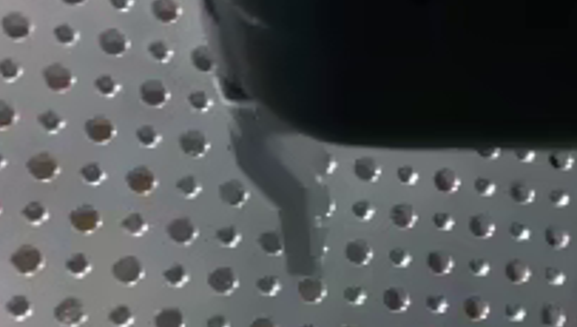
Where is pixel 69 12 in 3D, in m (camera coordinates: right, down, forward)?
(-0.068, -0.047, 0.287)

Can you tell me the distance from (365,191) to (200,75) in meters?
0.065

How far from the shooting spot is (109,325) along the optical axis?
26.8 cm

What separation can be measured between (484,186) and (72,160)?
0.135m

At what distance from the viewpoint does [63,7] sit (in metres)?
0.288

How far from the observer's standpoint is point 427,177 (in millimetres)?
291

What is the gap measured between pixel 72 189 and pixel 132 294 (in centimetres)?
3.7

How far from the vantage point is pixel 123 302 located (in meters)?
0.270

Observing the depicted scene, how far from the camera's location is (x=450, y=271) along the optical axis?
28.5 cm

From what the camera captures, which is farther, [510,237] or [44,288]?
[510,237]

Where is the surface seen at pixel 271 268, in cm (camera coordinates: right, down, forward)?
(-0.5, 3.4, 27.8)

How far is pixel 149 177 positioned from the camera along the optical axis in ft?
0.928

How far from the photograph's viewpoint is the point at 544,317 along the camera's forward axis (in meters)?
0.291

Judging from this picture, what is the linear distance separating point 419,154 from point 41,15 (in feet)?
0.418

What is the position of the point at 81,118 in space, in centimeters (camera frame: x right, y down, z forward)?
(-6.3, -1.4, 28.1)

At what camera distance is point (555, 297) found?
288 mm

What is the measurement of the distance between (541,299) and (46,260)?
16.0 centimetres

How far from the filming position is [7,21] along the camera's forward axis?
11.25 inches
